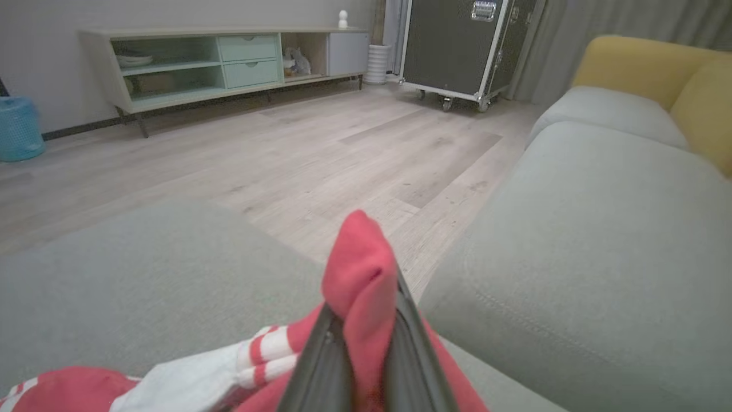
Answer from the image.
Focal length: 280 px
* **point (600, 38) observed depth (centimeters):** 178.5
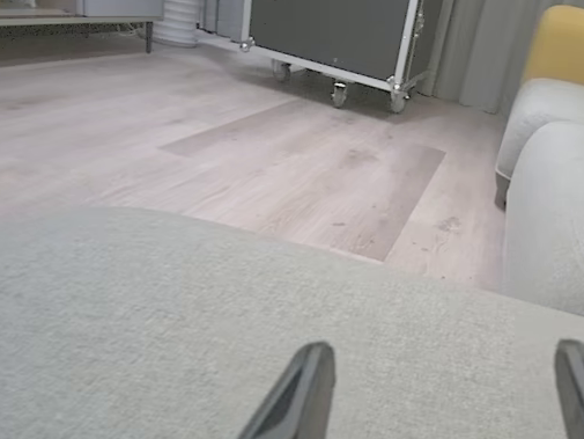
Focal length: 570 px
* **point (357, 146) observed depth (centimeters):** 211.4
